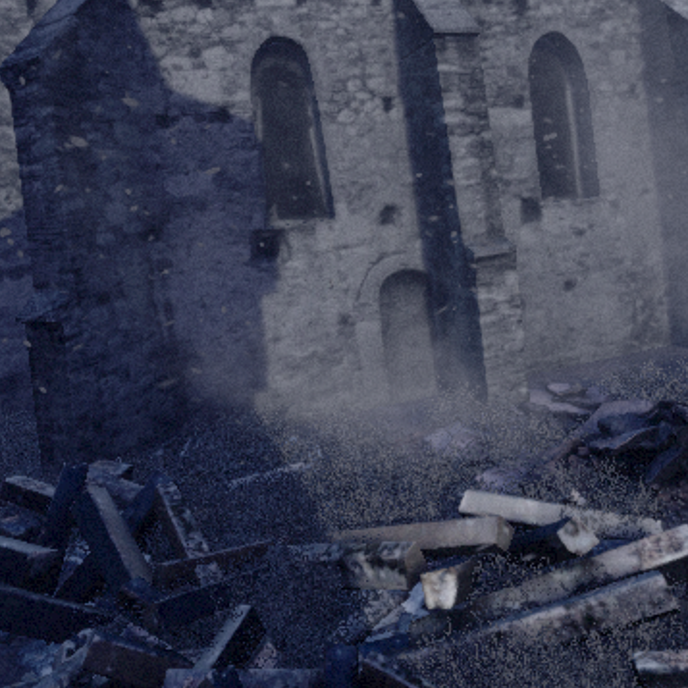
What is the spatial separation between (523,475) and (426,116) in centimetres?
477

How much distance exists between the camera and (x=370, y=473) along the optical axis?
21.9 feet

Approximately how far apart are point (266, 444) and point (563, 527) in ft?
13.9

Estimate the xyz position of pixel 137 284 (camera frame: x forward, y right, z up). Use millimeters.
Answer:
(7839, -2604, 804)

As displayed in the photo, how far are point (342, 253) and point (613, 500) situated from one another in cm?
493

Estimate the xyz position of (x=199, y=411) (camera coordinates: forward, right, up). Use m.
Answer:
(8.65, -1.95, -0.84)

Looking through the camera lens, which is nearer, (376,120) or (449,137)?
(449,137)

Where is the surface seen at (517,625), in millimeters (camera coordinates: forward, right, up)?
(3957, 1030, -1615)

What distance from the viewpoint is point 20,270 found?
9.86 metres

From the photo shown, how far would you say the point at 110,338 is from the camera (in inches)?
294

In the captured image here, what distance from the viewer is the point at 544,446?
634 centimetres

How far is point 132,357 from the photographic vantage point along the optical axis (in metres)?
7.80

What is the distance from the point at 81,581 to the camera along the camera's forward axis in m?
5.46

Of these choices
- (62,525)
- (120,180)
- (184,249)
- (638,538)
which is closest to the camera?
(638,538)

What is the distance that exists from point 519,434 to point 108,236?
5193 millimetres

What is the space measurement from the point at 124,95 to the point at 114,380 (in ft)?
11.6

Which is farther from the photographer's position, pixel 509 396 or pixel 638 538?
pixel 509 396

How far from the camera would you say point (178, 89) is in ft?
25.5

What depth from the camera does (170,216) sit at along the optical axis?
8060mm

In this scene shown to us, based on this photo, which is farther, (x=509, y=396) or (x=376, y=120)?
(x=376, y=120)

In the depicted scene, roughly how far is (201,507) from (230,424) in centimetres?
197

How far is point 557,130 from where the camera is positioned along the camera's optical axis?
31.7 feet

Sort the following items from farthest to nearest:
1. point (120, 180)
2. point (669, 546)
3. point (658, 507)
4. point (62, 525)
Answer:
point (120, 180)
point (62, 525)
point (658, 507)
point (669, 546)
